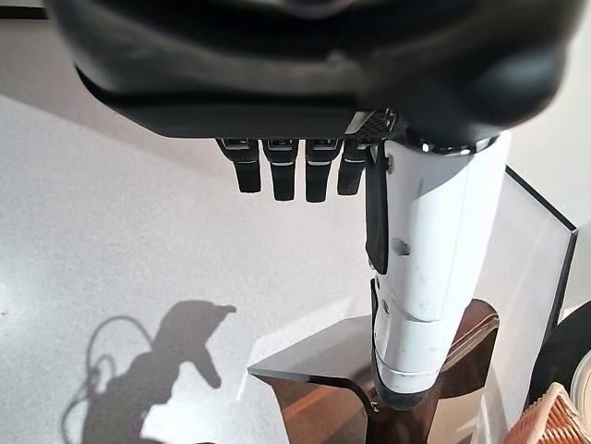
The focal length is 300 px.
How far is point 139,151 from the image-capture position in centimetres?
77.6

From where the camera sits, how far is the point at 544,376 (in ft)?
1.78

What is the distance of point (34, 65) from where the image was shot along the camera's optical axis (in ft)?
2.64

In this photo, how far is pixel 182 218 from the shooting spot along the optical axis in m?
0.71

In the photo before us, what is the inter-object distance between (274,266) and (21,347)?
0.47 meters

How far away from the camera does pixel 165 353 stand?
21.65 inches

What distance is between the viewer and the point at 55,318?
519mm

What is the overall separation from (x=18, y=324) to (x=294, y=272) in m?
0.52

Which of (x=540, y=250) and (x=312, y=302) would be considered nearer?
(x=312, y=302)

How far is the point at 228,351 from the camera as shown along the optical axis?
594 millimetres

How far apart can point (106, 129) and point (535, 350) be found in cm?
140.1

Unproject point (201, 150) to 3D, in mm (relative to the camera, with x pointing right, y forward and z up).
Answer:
(-291, 859, 193)

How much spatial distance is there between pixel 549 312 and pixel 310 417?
39.08 inches

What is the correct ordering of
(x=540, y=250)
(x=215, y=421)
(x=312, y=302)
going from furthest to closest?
(x=540, y=250) → (x=312, y=302) → (x=215, y=421)

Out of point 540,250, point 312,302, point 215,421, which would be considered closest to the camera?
point 215,421

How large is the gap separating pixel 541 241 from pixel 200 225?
4.646ft

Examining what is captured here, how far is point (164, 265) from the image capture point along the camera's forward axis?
2.087ft

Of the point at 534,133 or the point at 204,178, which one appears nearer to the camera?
the point at 204,178

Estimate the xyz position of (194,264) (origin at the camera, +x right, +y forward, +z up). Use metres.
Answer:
(-0.240, 0.662, -0.102)

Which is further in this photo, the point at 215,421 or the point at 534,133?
the point at 534,133

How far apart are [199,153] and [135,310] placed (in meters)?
0.46

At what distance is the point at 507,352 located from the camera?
88.2 centimetres

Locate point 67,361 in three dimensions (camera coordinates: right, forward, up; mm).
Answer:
(-388, 494, -237)
